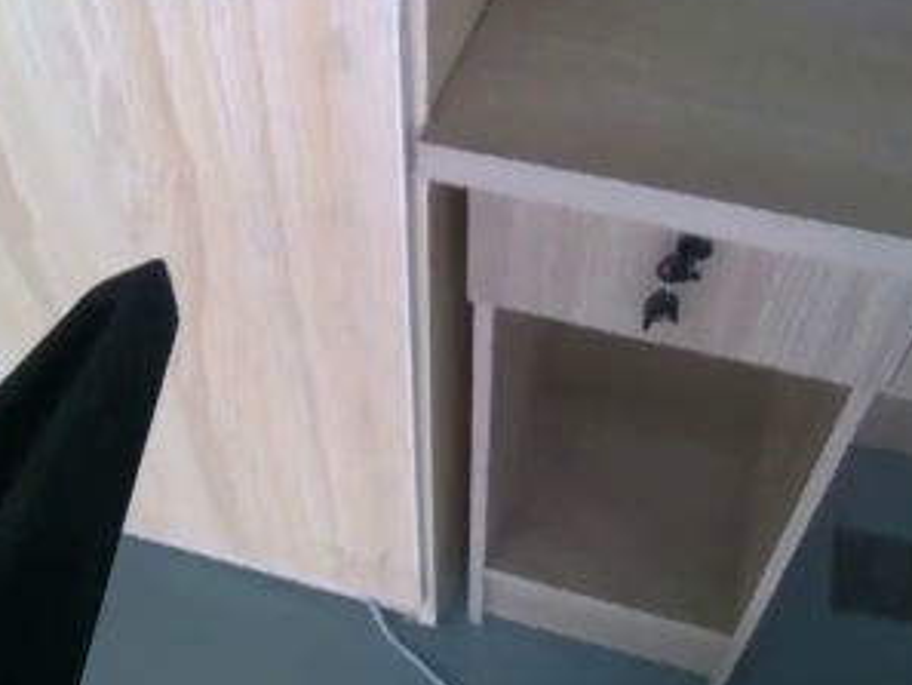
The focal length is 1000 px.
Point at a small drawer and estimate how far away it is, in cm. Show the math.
Position in the image: (793, 314)
Opposite edges: (471, 245), (909, 339)
Size in pixels = sqrt((909 - 471)**2 + (339 - 245)**2) = 448 px
Physical size ~ 28.3 cm
Depth = focal length * physical size / size in pixels = 1000 * 28.3 / 448 = 63.2 cm
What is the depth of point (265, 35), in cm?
56.5
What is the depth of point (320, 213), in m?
0.658
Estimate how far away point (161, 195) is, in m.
0.684
